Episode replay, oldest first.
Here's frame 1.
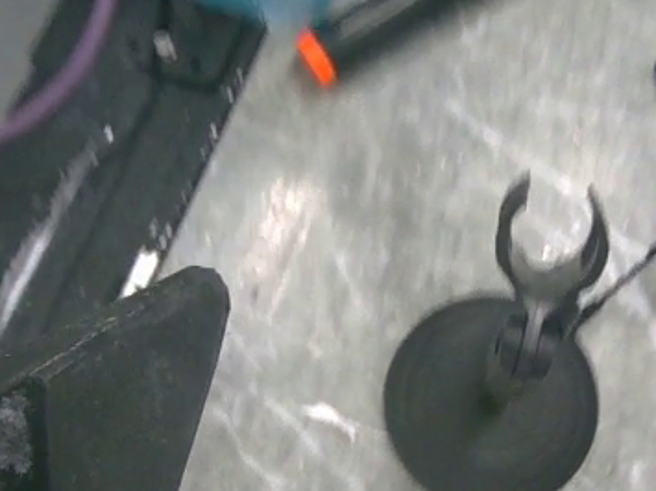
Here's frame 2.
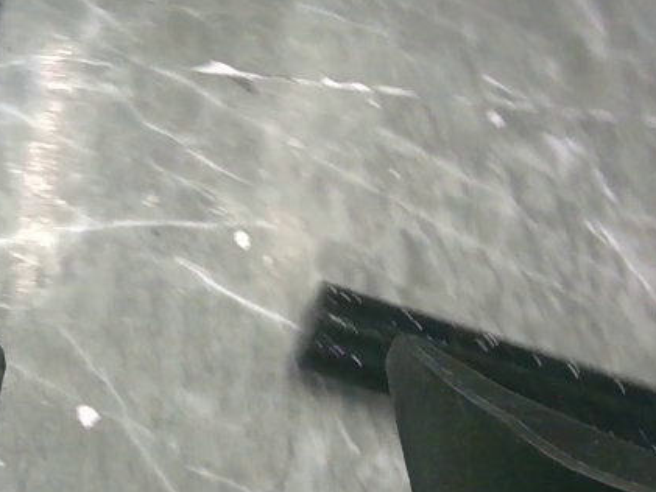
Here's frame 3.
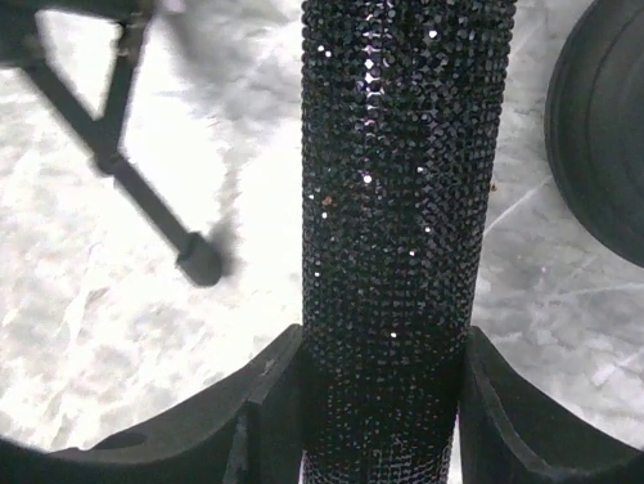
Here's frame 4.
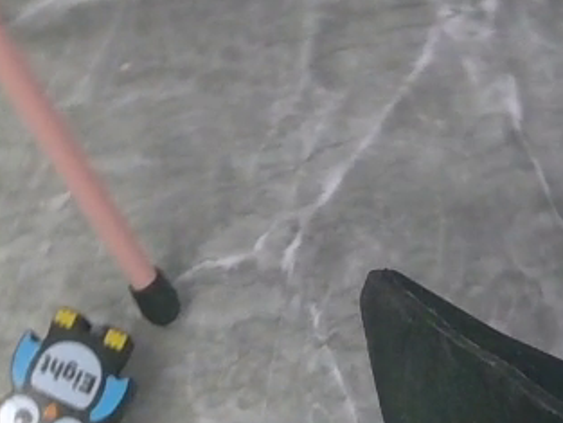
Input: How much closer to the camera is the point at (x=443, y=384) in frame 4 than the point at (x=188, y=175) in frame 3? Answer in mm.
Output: 123 mm
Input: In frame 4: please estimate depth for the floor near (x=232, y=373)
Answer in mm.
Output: about 374 mm
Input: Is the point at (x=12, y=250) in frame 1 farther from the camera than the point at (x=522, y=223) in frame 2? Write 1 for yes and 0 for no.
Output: 1
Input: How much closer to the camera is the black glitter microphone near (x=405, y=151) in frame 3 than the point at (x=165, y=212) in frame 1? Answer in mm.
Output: 389 mm
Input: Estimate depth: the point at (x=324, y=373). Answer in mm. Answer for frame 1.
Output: about 452 mm
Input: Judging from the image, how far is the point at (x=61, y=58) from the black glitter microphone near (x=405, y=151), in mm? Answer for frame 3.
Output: about 188 mm
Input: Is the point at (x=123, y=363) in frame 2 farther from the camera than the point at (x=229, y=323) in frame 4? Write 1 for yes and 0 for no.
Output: 0
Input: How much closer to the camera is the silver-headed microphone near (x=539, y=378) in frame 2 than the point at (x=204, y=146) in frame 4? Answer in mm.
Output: 118 mm
